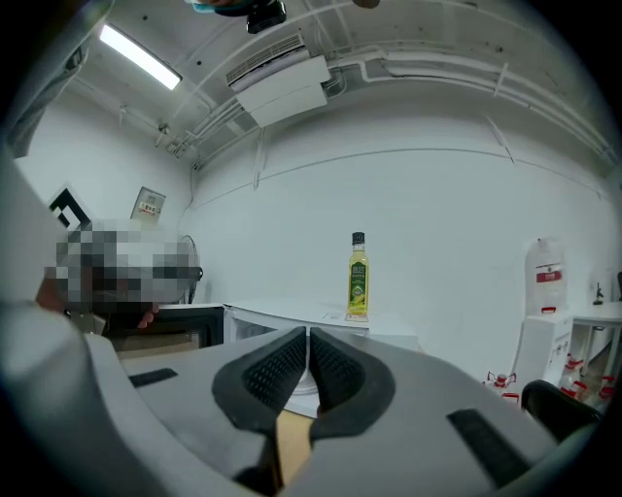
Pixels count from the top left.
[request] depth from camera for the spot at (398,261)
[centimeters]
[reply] 80.6 centimeters
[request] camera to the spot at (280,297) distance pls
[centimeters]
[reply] 106.3 centimeters
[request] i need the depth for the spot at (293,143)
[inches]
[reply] 55.2 inches
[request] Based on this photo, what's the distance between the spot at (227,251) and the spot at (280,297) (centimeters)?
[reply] 80.0 centimeters
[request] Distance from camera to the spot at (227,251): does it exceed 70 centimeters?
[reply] yep
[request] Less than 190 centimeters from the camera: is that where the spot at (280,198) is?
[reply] yep
